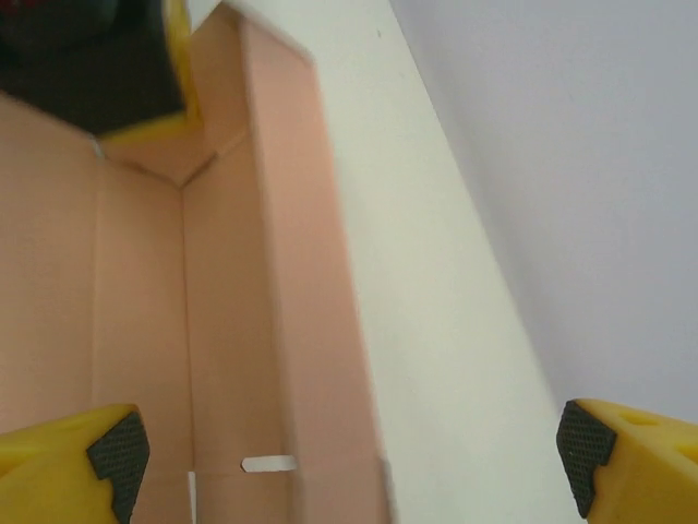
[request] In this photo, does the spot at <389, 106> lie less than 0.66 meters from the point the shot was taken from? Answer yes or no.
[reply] Yes
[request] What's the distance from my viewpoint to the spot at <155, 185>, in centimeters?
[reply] Looks like 19.6 centimeters.
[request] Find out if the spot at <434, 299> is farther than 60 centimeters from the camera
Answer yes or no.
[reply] No
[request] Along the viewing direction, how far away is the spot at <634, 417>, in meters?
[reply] It's roughly 0.081 meters from the lens.
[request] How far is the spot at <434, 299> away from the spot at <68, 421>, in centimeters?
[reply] Looks like 31.6 centimeters.
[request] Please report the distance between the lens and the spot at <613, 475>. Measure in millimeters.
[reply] Its depth is about 77 millimeters.
